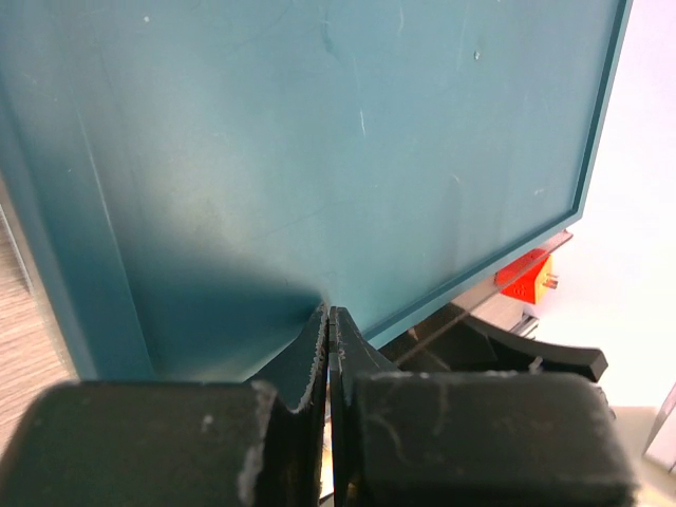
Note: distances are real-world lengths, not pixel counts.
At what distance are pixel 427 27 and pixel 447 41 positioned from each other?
1.3 centimetres

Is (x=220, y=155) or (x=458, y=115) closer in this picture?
(x=220, y=155)

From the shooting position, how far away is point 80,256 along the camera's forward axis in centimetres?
9.1

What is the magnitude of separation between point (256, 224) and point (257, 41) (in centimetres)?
4.8

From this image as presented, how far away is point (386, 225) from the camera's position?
16.0 centimetres

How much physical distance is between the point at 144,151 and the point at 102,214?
1.7 cm

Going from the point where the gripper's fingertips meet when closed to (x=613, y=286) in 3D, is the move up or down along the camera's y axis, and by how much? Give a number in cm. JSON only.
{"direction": "down", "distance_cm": 3.6}

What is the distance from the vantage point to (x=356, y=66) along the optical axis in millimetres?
126

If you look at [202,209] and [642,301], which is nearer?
[202,209]

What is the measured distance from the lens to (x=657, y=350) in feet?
2.29

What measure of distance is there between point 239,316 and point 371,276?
0.189ft

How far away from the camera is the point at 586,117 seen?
251mm

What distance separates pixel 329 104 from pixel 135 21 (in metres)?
0.06

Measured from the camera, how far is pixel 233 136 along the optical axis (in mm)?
107

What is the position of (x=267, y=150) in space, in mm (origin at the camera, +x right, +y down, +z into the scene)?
(-20, -29, 114)

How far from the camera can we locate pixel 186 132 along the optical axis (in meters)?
0.10

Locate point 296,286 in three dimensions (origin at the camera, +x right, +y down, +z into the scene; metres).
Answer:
(-0.014, 0.010, 0.139)

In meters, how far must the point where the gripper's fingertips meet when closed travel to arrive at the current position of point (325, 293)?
0.005

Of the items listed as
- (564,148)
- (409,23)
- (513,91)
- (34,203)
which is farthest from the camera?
(564,148)

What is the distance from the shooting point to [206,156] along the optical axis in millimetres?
104

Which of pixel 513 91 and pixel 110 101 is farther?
pixel 513 91

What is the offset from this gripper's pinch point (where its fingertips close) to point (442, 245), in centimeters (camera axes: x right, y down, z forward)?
(5.0, -2.3, 4.1)

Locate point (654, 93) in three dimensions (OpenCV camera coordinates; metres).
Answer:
(0.457, -0.236, 0.595)

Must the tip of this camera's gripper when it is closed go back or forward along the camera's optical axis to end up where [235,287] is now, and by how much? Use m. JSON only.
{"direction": "back", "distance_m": 0.027}

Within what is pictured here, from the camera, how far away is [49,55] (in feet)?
0.25

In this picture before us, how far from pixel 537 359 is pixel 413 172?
0.13 metres

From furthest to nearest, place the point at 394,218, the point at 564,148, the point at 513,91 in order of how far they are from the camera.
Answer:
the point at 564,148
the point at 513,91
the point at 394,218
